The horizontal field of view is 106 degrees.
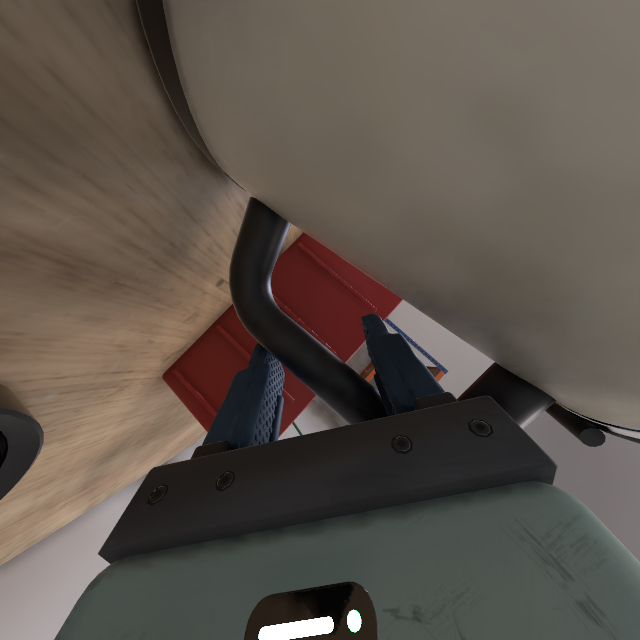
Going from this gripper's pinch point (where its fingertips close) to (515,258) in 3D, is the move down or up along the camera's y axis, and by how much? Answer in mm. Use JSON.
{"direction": "up", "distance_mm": 31}

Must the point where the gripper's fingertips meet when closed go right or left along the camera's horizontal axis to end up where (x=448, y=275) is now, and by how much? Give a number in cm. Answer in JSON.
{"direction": "right", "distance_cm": 3.6}

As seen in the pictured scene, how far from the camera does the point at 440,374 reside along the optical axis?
80.05 inches

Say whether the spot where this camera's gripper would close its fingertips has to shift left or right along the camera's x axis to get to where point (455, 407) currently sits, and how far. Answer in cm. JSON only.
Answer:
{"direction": "right", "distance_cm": 3.3}

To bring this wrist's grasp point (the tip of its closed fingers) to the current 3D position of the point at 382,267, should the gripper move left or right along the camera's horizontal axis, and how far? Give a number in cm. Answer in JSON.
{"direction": "right", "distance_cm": 2.2}

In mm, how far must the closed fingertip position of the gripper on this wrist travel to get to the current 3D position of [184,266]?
104

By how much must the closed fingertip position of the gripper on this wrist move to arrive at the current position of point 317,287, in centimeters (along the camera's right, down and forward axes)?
(-0.3, -5.0, 8.8)

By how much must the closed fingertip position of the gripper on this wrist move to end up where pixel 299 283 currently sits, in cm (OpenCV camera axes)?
(-2.2, -5.4, 9.0)

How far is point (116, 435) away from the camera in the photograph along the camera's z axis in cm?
25.3

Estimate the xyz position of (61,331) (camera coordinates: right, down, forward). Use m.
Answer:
(-0.134, 0.006, 0.124)

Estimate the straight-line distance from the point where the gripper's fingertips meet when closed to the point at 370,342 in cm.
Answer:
4.3

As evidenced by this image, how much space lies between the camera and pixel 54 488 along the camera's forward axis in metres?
0.23

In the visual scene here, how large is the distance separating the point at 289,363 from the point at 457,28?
11.7cm

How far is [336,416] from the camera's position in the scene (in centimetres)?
244.4

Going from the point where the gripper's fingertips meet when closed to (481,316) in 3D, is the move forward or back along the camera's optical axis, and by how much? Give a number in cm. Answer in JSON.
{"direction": "back", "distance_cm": 8.0}

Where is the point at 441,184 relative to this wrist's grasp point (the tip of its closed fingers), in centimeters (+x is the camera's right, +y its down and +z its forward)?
(2.7, -4.7, -9.9)

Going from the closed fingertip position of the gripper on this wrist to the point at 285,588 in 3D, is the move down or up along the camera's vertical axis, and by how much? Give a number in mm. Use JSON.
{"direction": "down", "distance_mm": 26}

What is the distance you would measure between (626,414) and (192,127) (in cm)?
17.2

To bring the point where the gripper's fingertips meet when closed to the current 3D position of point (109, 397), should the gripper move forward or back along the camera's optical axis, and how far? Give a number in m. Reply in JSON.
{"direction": "forward", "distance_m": 0.044}

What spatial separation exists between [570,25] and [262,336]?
0.12m
